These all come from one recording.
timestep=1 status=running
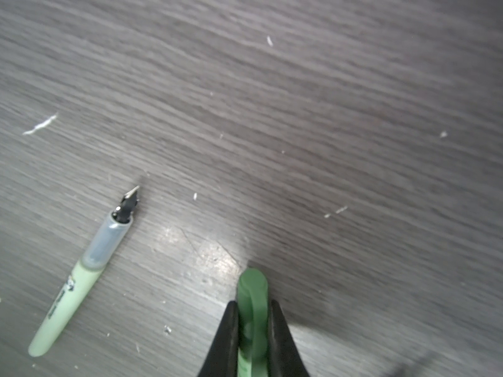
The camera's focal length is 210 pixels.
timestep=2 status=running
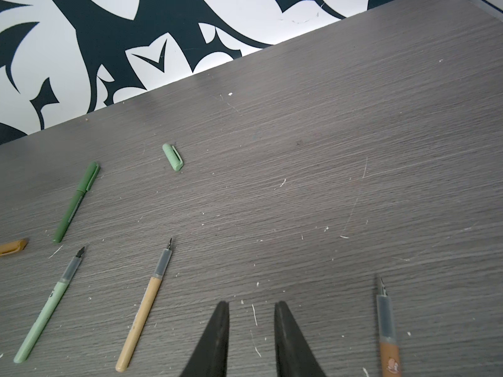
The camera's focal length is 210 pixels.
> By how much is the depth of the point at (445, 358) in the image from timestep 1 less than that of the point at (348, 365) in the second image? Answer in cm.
7.6
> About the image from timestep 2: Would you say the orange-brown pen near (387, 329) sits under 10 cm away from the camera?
no
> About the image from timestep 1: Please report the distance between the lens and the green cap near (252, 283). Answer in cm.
8.8
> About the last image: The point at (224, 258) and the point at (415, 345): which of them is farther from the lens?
point at (224, 258)
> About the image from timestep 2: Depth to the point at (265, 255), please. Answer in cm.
22.2
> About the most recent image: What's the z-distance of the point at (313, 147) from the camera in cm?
27.4
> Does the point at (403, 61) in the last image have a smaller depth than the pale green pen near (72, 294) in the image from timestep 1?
no
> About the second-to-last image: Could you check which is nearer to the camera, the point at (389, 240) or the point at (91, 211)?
point at (389, 240)
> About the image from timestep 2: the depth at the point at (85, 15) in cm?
40.4
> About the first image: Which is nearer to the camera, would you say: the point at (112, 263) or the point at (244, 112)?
point at (244, 112)
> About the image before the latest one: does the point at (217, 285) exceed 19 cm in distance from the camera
no
